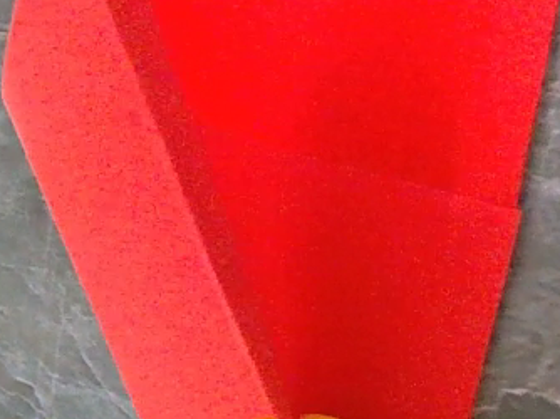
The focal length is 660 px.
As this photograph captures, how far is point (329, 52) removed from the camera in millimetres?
90

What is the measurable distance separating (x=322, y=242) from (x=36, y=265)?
0.203 ft

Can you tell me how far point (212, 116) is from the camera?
9.9 cm

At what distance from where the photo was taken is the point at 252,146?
3.74 inches

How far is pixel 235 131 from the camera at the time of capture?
0.316 feet

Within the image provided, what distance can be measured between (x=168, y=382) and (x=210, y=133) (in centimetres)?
4.0

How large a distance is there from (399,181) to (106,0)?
63 mm

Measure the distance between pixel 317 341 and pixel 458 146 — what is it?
32 millimetres

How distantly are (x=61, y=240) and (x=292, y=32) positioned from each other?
5.9 cm

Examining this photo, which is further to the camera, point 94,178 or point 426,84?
point 94,178

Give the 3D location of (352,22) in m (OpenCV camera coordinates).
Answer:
(0.010, -0.025, 0.089)

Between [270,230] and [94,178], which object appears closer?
[270,230]

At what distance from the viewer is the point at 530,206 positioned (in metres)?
0.082

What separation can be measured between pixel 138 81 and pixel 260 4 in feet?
0.084

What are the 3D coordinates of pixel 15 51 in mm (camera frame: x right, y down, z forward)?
(-51, -30, 127)

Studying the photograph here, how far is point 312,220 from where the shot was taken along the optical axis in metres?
0.090

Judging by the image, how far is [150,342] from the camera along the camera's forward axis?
0.351ft

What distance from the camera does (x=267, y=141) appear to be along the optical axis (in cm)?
9.4

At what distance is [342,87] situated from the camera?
8.9 centimetres

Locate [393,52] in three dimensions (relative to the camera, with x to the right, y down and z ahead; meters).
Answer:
(0.015, -0.021, 0.086)
